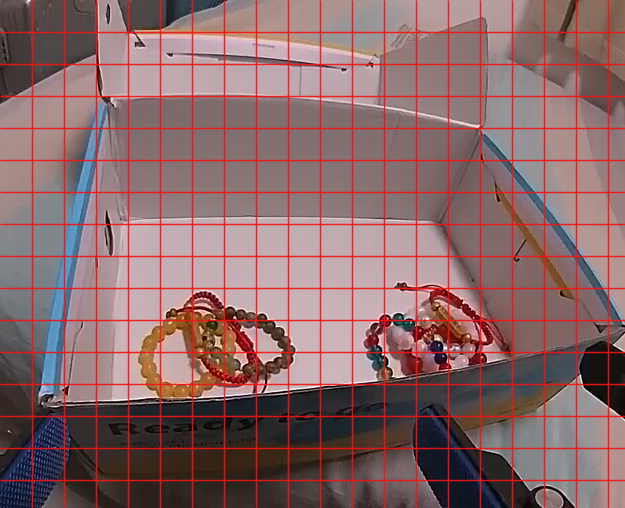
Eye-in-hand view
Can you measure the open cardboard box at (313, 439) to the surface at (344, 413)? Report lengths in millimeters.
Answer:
Approx. 35 mm.
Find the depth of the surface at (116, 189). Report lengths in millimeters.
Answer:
Approx. 328 mm.
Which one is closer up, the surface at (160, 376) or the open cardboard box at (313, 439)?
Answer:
The open cardboard box at (313, 439).
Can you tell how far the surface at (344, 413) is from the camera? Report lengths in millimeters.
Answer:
Approx. 186 mm.
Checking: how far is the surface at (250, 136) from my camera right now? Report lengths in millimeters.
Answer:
Approx. 334 mm.
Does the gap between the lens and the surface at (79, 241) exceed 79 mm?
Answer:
Yes.
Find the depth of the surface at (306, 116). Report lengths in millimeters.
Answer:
Approx. 336 mm.
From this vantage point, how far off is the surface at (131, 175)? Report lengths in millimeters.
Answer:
Approx. 325 mm.
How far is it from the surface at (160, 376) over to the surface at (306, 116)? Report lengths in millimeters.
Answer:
Approx. 227 mm.
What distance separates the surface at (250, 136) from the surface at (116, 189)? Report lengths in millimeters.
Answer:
Approx. 119 mm.
